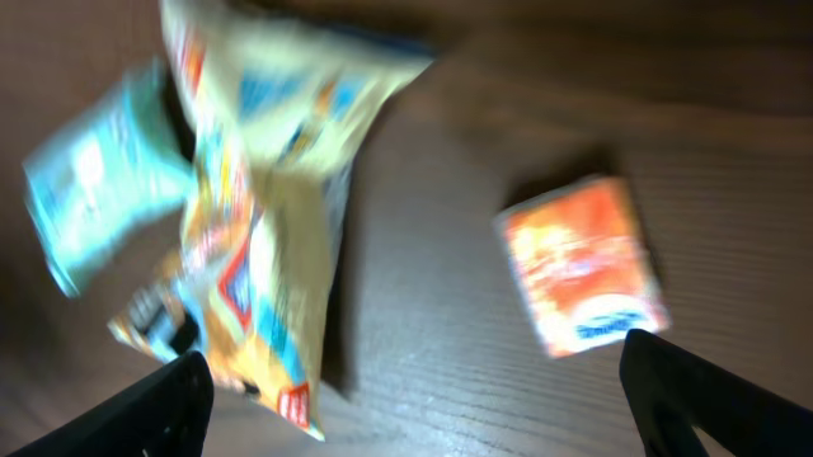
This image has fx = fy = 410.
### Straight-line distance, gripper fingertips to the teal packet?
Options: 0.35 meters | 0.12 meters | 0.21 meters
0.21 meters

### Is the orange carton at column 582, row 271 further left than the gripper is?
Options: No | Yes
No

### gripper pushed 0.04 meters where it points... still short of the orange carton?
Options: No | Yes
Yes

